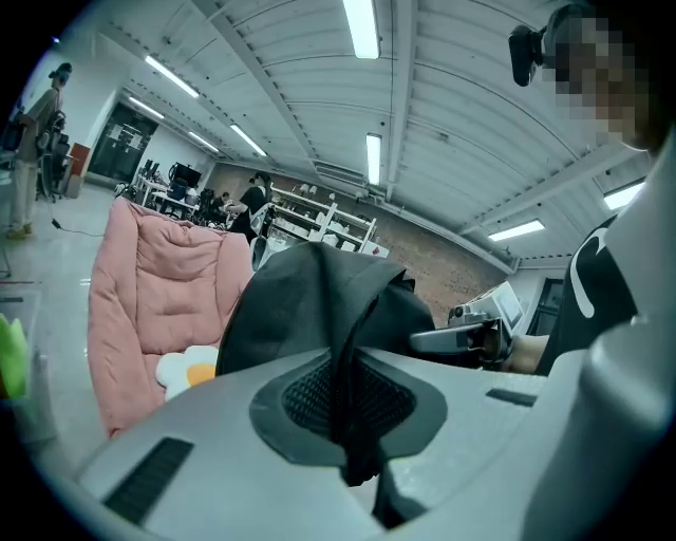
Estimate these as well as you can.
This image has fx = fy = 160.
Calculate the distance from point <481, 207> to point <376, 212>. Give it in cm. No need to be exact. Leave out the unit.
237

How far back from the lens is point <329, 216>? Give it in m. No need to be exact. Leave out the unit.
3.71

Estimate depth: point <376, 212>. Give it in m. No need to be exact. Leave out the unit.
3.92

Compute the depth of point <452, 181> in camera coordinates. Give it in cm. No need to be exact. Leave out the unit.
219

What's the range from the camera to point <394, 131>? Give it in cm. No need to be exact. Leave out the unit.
163

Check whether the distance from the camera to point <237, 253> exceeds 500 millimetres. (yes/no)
Yes

